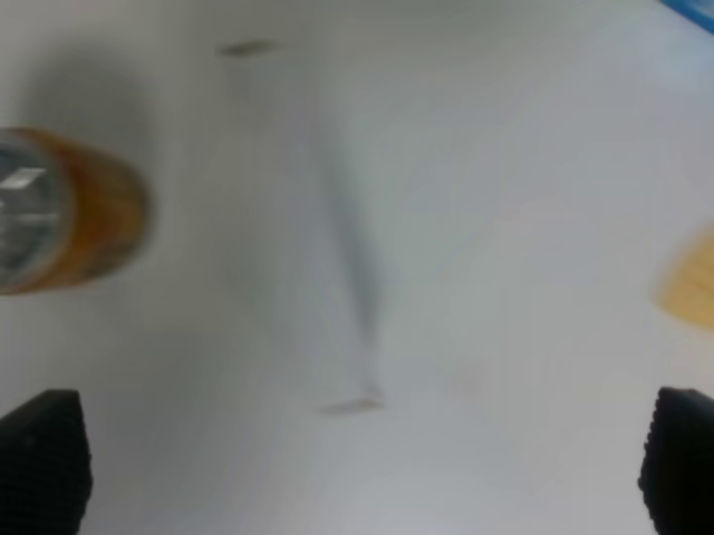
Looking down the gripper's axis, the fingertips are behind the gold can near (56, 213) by 14.6 cm.
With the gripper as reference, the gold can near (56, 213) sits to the left.
